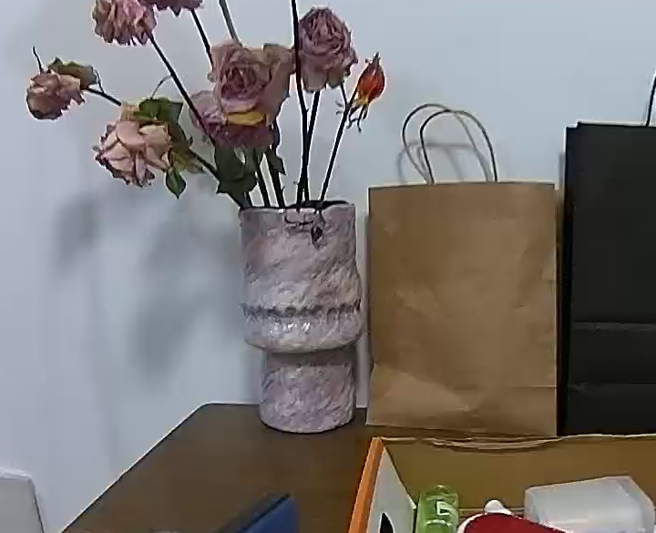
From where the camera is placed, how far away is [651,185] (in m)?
0.61

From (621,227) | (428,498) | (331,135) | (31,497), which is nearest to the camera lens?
(428,498)

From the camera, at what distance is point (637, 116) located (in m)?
0.70

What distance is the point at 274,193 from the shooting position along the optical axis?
751 mm

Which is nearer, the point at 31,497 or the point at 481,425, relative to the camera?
the point at 481,425

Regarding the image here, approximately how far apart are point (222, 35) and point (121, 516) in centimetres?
55.4

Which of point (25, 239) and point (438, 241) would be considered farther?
point (25, 239)

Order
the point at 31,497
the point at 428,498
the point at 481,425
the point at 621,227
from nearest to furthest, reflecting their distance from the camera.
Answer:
the point at 428,498 → the point at 621,227 → the point at 481,425 → the point at 31,497

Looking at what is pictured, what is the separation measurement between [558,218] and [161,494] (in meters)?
0.49

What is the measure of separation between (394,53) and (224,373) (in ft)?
1.46

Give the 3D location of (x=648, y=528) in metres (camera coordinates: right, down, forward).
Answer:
(0.221, 0.186, 0.416)

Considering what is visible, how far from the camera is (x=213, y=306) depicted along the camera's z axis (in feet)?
2.83

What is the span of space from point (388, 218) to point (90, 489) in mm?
615

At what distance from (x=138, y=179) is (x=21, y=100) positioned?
1.352 feet

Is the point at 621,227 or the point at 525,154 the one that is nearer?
the point at 621,227

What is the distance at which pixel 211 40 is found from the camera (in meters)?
0.80

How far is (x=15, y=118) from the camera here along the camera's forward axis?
2.962ft

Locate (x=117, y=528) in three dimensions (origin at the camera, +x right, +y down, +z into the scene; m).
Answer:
(-0.187, 0.212, 0.527)

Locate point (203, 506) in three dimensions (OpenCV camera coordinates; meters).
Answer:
(-0.116, 0.205, 0.568)

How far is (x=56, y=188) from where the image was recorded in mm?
898

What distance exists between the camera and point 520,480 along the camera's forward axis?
1.647ft

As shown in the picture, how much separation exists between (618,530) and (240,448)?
0.41m

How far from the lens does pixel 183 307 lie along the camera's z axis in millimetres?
872
